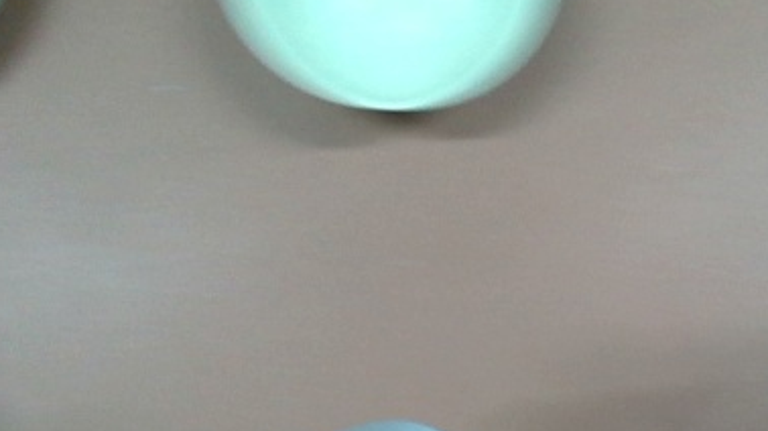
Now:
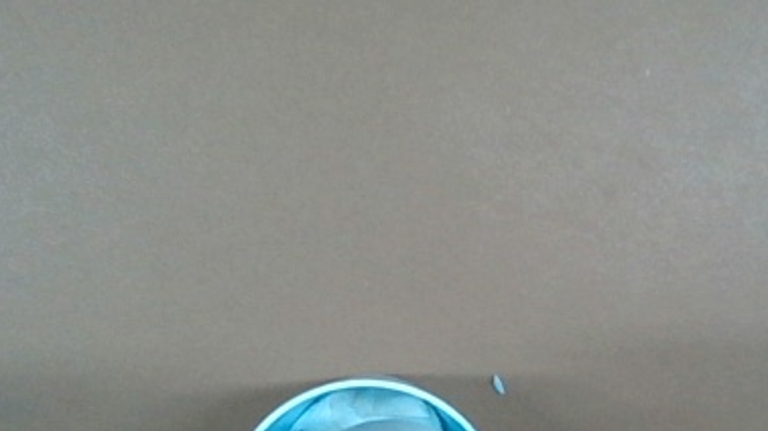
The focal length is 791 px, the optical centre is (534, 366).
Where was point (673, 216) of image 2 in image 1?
out of view
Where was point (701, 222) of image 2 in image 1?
out of view
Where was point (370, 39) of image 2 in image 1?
out of view
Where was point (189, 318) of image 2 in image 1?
out of view
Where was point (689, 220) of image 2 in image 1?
out of view
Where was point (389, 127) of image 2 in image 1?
out of view
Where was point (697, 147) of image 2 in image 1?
out of view
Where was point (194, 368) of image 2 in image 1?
out of view
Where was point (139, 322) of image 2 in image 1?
out of view
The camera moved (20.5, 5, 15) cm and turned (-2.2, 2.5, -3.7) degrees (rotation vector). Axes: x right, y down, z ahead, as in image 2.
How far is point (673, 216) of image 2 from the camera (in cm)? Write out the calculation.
Match in image 1: out of view, so can't triangulate
Estimated depth ≈ 30.6 cm
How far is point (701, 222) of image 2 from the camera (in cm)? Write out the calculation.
Match in image 1: out of view, so can't triangulate
Estimated depth ≈ 30.8 cm
